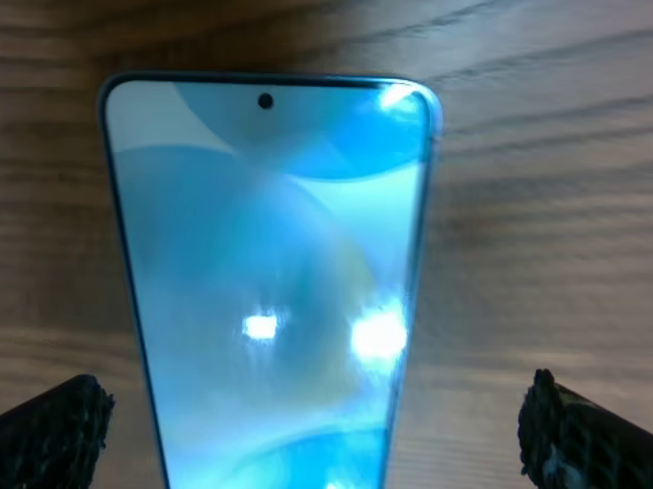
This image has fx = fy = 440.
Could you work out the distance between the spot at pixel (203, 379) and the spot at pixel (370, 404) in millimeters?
52
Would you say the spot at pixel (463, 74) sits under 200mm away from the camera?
Yes
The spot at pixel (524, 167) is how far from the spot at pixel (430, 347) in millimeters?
59
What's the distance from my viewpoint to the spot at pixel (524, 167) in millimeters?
114
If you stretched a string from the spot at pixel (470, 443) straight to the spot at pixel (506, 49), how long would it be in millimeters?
127
